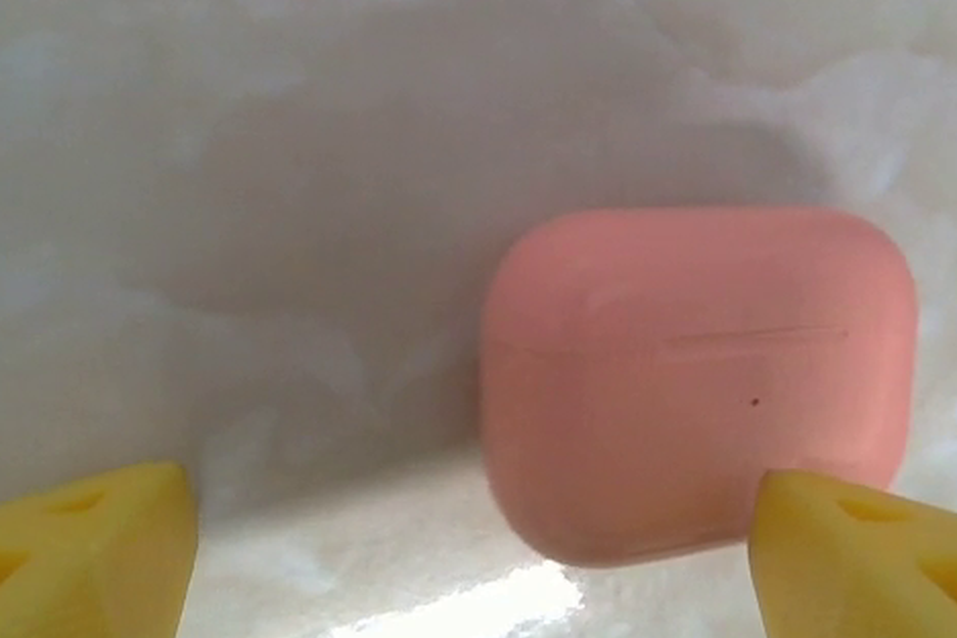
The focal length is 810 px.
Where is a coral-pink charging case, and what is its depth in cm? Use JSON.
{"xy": [673, 354], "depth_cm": 9.1}
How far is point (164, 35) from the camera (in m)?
0.092
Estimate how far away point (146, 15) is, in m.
0.091
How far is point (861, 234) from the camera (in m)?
0.101
